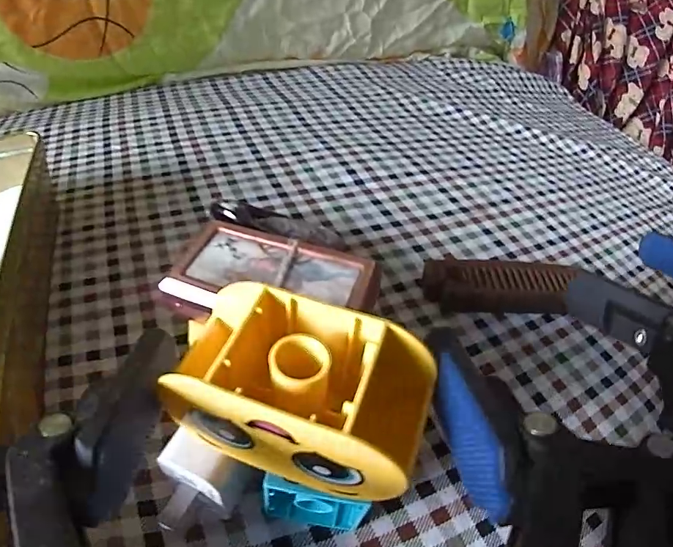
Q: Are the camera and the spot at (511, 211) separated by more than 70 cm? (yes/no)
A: no
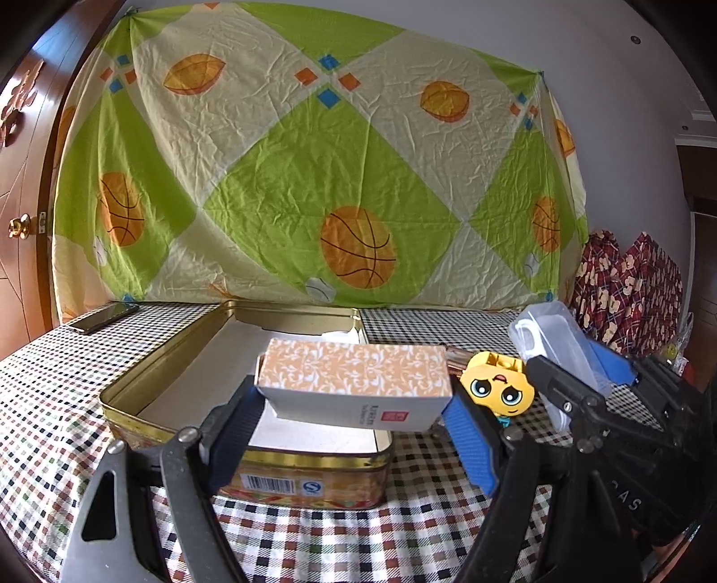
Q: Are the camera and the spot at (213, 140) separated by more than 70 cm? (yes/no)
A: no
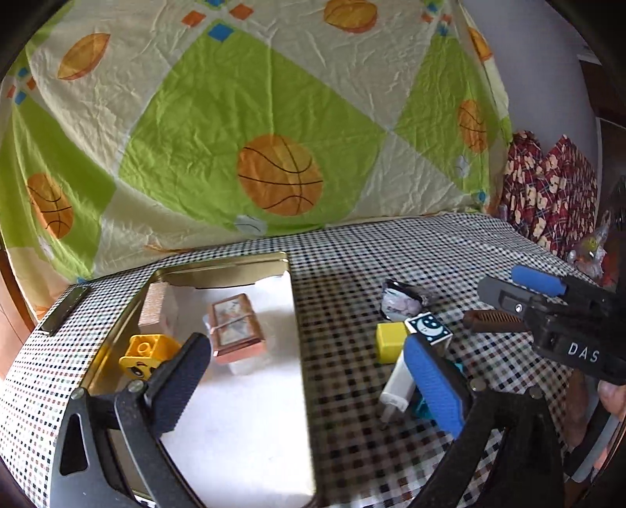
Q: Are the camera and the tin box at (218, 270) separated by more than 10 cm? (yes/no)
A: yes
